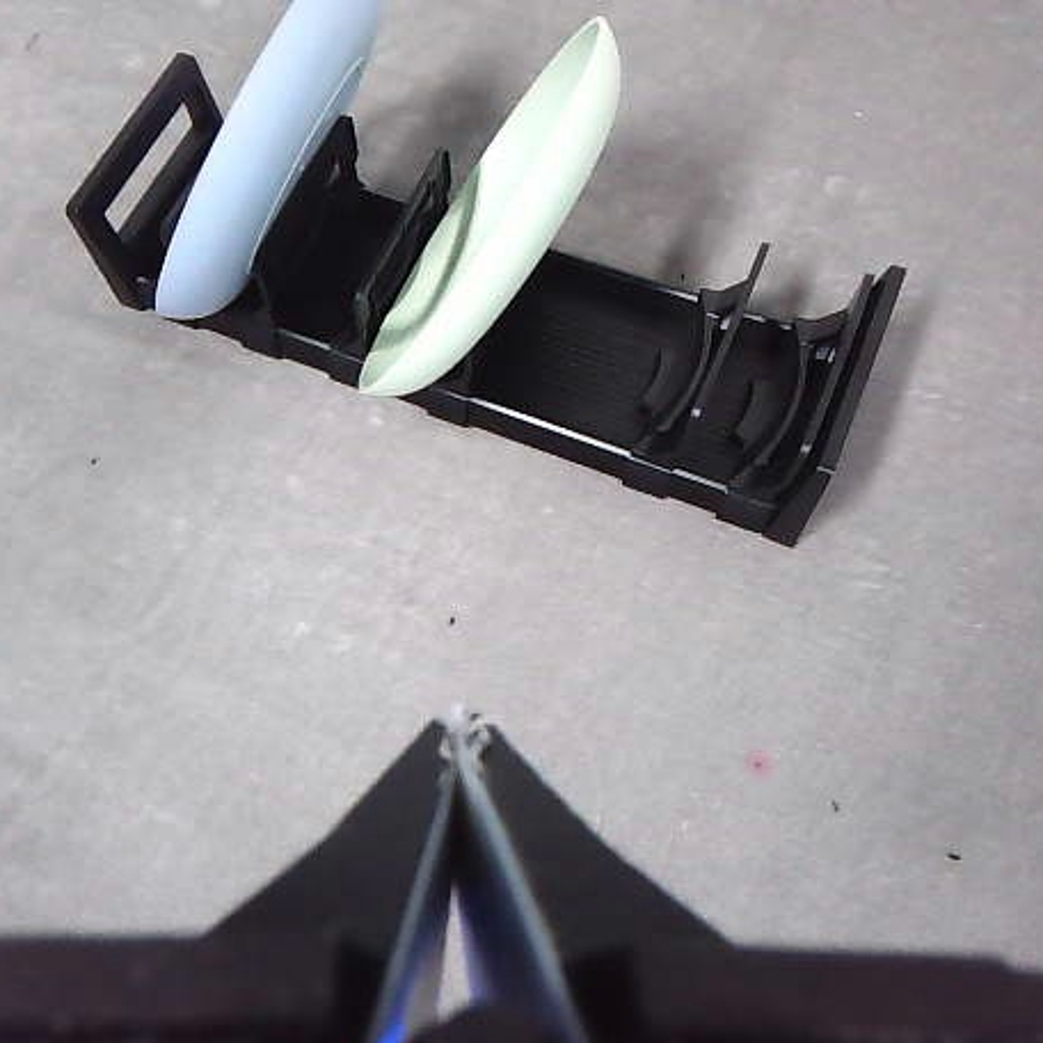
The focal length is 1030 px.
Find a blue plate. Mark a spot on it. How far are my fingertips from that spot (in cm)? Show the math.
Where the fingertips would meet: pixel (467, 744), depth ≈ 13.4 cm
Blue plate: pixel (257, 161), depth ≈ 43.4 cm
Ahead = object depth - fingertip depth = 43.4 - 13.4 = 30.0 cm
Right of the fingertips ≈ -8.9 cm
Down from the fingertips ≈ -18.7 cm
Distance = sqrt(ahead^2 + right^2 + down^2) = sqrt(30.0^2 + (-8.9)^2 + (-18.7)^2) = 36.5 cm
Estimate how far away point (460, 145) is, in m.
0.63
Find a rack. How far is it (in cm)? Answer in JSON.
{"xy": [634, 344], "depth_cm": 56.1}
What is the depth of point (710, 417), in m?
0.54
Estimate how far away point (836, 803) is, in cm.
47.1
